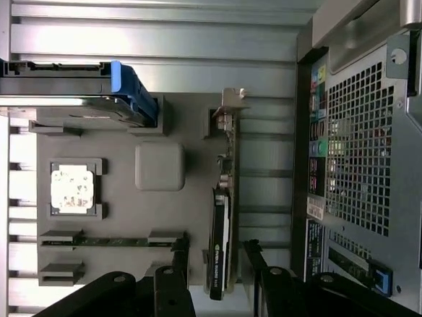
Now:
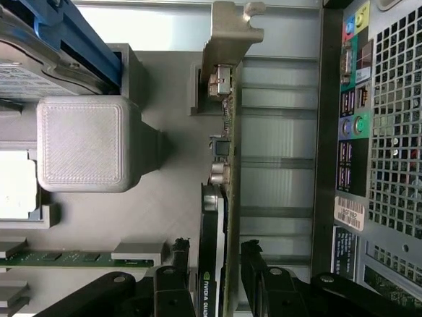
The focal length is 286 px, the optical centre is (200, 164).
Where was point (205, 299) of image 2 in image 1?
[216, 263]
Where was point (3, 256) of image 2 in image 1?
[71, 240]
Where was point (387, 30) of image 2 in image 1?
[334, 87]
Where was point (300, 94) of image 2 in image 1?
[283, 123]
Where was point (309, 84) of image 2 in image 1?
[289, 115]
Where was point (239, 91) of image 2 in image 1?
[238, 123]
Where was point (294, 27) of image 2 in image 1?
[277, 74]
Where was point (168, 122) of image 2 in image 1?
[187, 143]
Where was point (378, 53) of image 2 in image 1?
[330, 101]
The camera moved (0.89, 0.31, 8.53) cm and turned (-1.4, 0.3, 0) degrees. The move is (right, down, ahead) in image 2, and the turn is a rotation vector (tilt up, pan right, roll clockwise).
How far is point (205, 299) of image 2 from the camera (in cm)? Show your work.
Match in image 1: (216, 263)
Lens distortion: small
With the camera's turn undone = (216, 263) rotated by (1.4, -0.3, 0) degrees = (214, 255)
Disparity in y = 255 - 299 = -44 px
Pixels from centre = 255 - 164 = 91 px
Depth = (focal length * move down - pixels from centre * move ahead) / disparity = (286 * 0.31 - 91 * 8.53) / (-44) = (88.66 - 776.23) / (-44) = -687.57 / (-44) = 15.6 cm
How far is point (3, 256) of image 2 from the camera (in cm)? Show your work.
Match in image 1: (71, 240)
Lens distortion: small
With the camera's turn undone = (71, 240) rotated by (1.4, -0.3, 0) degrees = (70, 233)
Disparity in x = 70 - 3 = 67 px
Pixels from centre = 70 - 200 = -130 px
Depth = (focal length * move right - pixels from centre * move ahead) / disparity = (286 * 0.89 - (-130) * 8.53) / 67 = (254.54 - (-1108.9)) / 67 = 1363.44 / 67 = 20.3 cm
